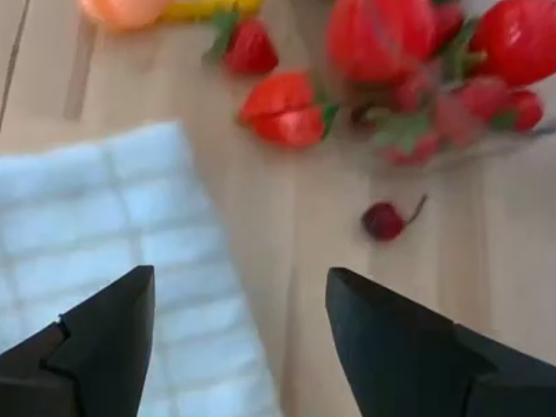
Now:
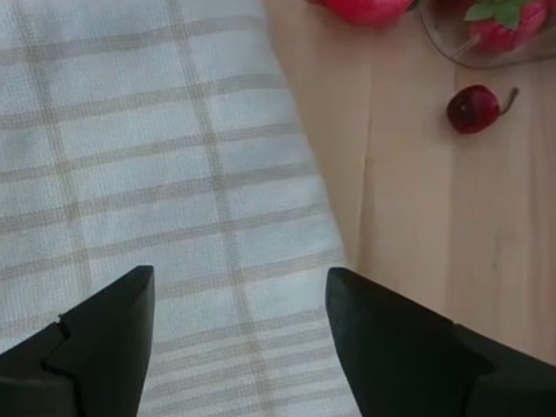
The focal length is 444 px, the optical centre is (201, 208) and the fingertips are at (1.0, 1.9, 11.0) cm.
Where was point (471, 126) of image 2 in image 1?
[382, 237]
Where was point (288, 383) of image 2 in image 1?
out of view
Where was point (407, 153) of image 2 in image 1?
[328, 260]
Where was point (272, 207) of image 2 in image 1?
[200, 327]
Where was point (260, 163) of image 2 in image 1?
[188, 291]
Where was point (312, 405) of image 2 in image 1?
out of view
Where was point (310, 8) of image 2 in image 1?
[241, 131]
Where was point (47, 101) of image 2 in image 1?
[3, 249]
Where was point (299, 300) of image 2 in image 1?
[224, 409]
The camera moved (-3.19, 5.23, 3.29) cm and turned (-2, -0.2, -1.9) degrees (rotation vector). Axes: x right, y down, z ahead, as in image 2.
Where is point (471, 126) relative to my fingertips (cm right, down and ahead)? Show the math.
Same point in image 1: (382, 237)
Lens distortion: small
With the camera's turn undone = (382, 237) rotated by (2, 0.2, 1.9) degrees = (383, 228)
Disparity in y = 228 − 126 = 102 px
Pixels from centre = 228 − 208 = 20 px
Depth = (focal length × move down − pixels from centre × move ahead) / disparity = (444 × 5.23 − 20 × 3.29) / 102 = (2322.12 − 65.8) / 102 = 2256.32 / 102 = 22.1 cm
Right of the camera ≈ 13.6 cm
Down from the camera ≈ -4.1 cm
Offset = (right, down, depth) − fingertips = (13.6, -4.1, 22.1) − (1.0, 1.9, 11.0) = (12.6, -6.0, 11.1) cm
Would the fingertips close on that exact spot? no
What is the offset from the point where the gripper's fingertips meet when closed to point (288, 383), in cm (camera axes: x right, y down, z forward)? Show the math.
Same point in image 1: out of view, so can't triangulate
Estimated depth ≈ 18.1 cm
Right of the camera = (x − centre x) × depth / focal length = (288 − 201) × 18.1 / 444 = 3.5 cm
Down from the camera = (y − centre y) × depth / focal length = (383 − 208) × 18.1 / 444 = 7.1 cm
Offset = (right, down, depth) − fingertips = (3.5, 7.1, 18.1) − (1.0, 1.9, 11.0) = (2.5, 5.2, 7.1) cm
Would the fingertips close on that exact spot? no
